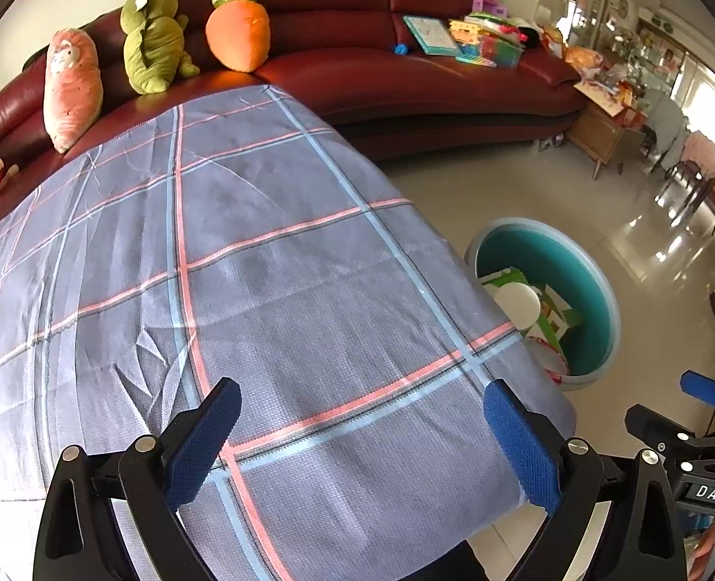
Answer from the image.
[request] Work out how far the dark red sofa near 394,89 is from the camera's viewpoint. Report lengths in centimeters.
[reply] about 75.5 cm
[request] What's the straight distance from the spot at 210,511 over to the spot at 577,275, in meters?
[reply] about 0.484 m
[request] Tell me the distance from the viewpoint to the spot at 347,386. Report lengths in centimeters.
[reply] about 17.1 cm
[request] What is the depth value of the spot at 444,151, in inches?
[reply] about 48.7 in
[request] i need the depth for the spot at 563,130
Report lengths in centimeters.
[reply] about 128.0 cm
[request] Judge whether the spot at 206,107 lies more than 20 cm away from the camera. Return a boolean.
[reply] true
